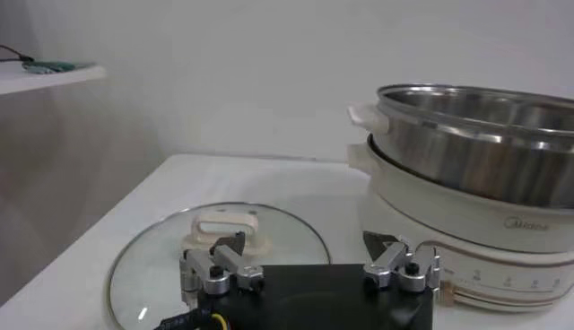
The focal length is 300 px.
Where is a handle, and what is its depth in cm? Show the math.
Position in the image: (365, 116)
Opposite edges: (351, 118), (387, 118)
Size in the image = 387 - 351 = 36 px
Physical size ≈ 4.5 cm
Distance = focal length · physical size / size in the image = 300 · 4.5 / 36 = 37.5 cm
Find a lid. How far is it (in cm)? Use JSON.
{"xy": [283, 242], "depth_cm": 44.2}
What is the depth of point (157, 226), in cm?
46.5
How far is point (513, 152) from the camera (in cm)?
26.0
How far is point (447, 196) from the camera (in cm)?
30.4
